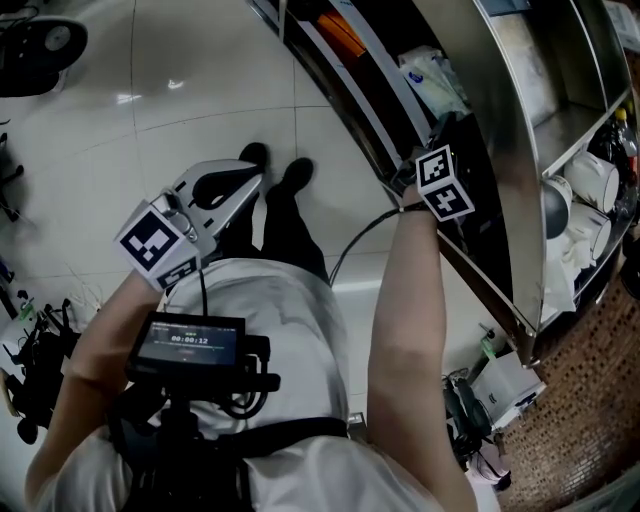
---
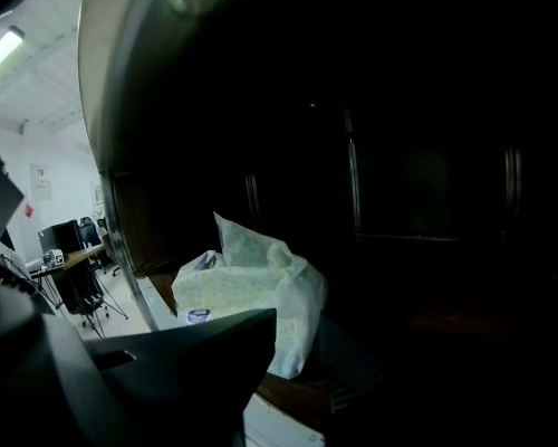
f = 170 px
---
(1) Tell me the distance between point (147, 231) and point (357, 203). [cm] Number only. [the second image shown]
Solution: 50.0
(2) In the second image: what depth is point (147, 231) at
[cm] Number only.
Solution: 36.2
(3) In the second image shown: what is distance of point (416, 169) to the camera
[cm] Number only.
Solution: 25.8
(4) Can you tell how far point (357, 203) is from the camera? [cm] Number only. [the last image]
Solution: 35.7
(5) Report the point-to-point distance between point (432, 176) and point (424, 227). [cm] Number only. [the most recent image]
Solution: 10.7
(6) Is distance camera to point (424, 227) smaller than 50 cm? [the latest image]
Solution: Yes.
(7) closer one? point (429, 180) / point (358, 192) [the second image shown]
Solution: point (429, 180)
